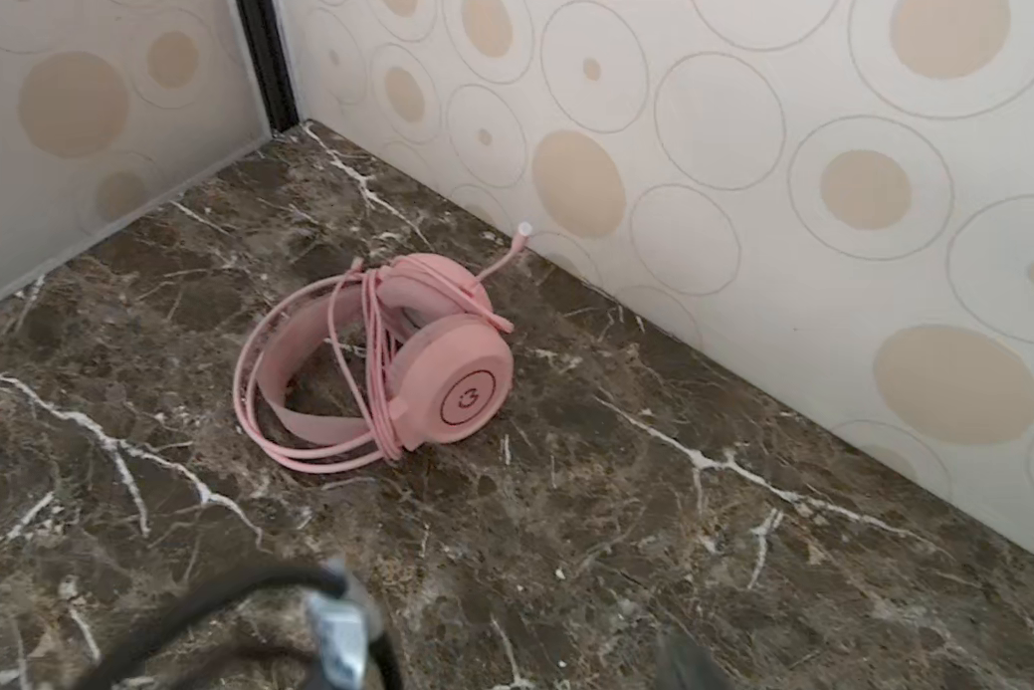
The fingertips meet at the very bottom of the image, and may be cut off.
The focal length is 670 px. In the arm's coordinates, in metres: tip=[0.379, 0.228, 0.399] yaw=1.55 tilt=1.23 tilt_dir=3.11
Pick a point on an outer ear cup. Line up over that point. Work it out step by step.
Outer ear cup: at (455, 359)
Where the gripper would land: below the picture
Offset right in the picture ≈ -0.027 m
Offset up in the picture ≈ 0.285 m
Picture right, in the arm's axes = (cos(yaw), sin(yaw)) = (cos(1.55), sin(1.55)) = (0.021, 1.000)
Picture up, in the arm's axes = (-sin(yaw), cos(yaw)) = (-1.000, 0.021)
Move = offset right × picture right + offset up × picture up = -0.027 × (0.021, 1.000) + 0.285 × (-1.000, 0.021) = (-0.286, -0.021) m
Goal = tip + move = (0.379, 0.228) + (-0.286, -0.021) = (0.093, 0.207) m
Distance to move = √((-0.286)² + (-0.021)²) = 0.287 m
Lined up already (within 0.02 m)? 0.287 ≥ 0.02, so no
